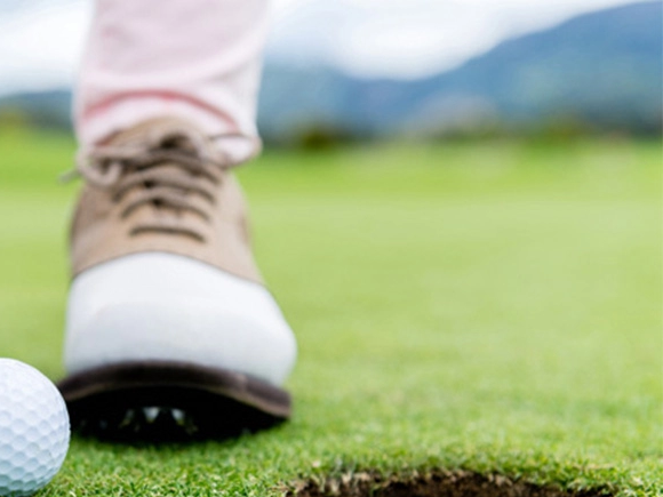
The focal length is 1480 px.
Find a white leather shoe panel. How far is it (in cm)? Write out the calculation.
Position in the image: (176, 319)
Endpoints: (69, 305), (293, 335)
Span in pixels = √((293 − 69)² + (335 − 305)²) = 226 px
Real span ≈ 8.8 cm
Depth = focal length × real span / span in pixels = 1480 × 8.8 / 226 = 57.6 cm
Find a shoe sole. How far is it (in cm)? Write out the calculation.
Position in the image: (169, 402)
Endpoints: (64, 398), (290, 405)
Span in pixels = √((290 − 64)² + (405 − 398)²) = 226 px
Real span ≈ 8.6 cm
Depth = focal length × real span / span in pixels = 1480 × 8.6 / 226 = 56.3 cm
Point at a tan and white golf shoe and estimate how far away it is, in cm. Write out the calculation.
Position in the image: (169, 295)
Endpoints: (144, 123), (190, 437)
Span in pixels = √((190 − 144)² + (437 − 123)²) = 317 px
Real span ≈ 12.6 cm
Depth = focal length × real span / span in pixels = 1480 × 12.6 / 317 = 58.8 cm
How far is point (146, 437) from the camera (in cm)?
57.5
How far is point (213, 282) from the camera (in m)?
0.597
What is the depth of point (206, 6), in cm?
64.4
